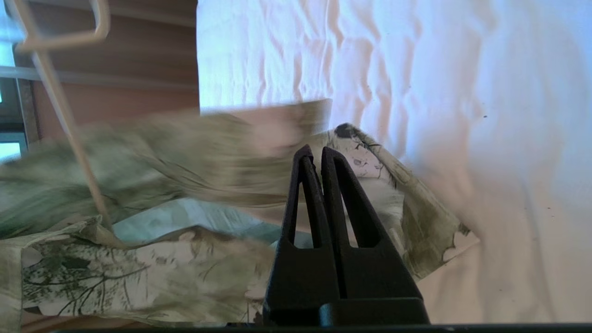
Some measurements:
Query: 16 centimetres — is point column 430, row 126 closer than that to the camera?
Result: No.
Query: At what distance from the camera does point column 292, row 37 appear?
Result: Around 44.5 centimetres.
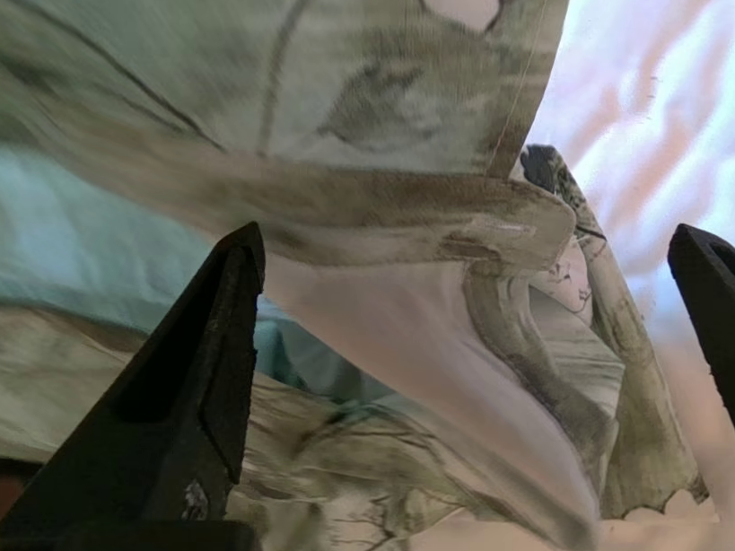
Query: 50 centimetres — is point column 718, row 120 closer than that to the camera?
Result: Yes.
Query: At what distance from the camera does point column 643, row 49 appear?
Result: Around 24.7 centimetres.
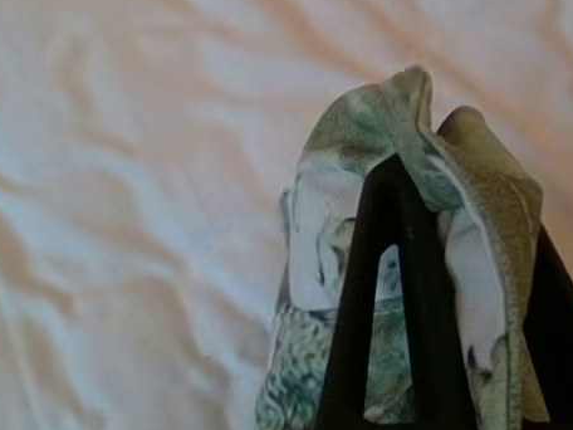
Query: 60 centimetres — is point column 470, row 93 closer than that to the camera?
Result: Yes.
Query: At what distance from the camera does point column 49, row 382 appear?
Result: Around 40.6 centimetres.
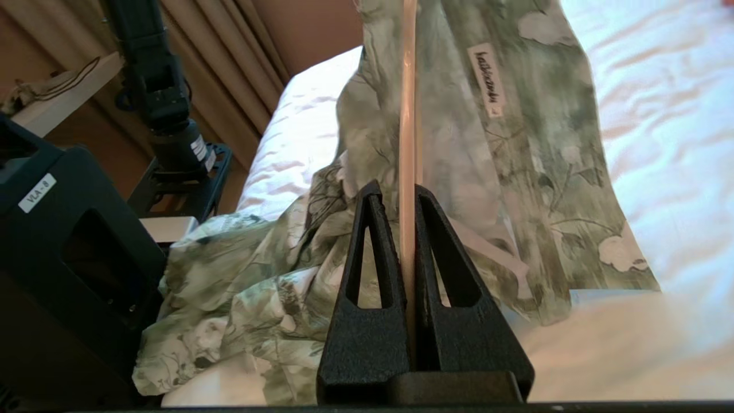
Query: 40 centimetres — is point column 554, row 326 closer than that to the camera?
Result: Yes.
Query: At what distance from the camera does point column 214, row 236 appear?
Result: Around 45.9 centimetres.
